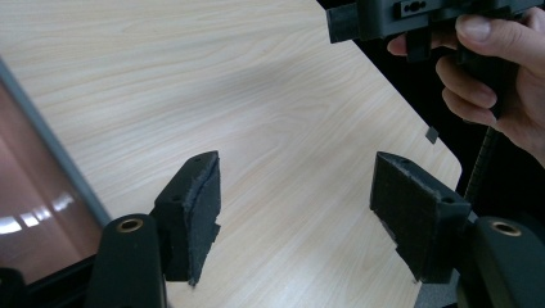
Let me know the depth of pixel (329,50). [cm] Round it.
About 48 cm.
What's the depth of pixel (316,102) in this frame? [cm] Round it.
About 39 cm.
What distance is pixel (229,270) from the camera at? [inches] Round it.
About 9 in.
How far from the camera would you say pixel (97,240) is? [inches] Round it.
About 7 in.
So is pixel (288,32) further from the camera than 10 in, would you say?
Yes.
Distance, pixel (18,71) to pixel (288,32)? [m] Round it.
About 0.34 m.
